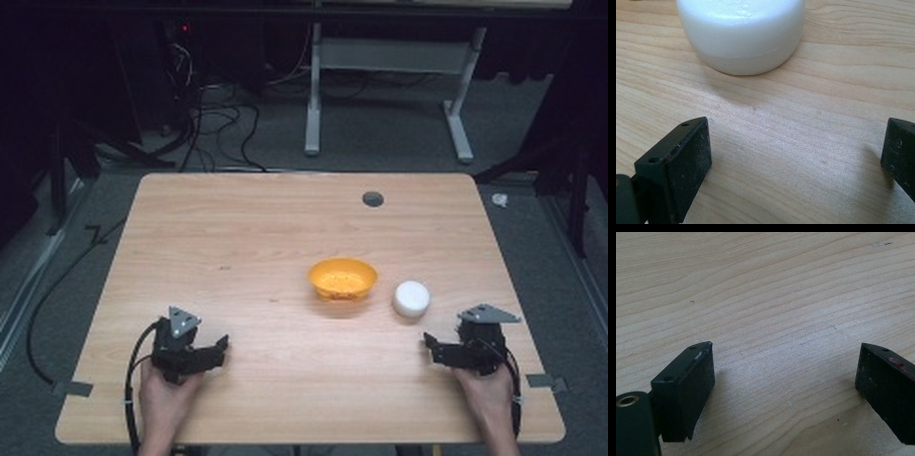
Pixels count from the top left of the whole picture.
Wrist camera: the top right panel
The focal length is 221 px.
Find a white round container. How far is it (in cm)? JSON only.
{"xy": [741, 30], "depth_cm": 9.8}
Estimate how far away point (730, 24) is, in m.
0.096
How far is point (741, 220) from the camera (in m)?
0.091
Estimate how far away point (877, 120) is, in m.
0.113
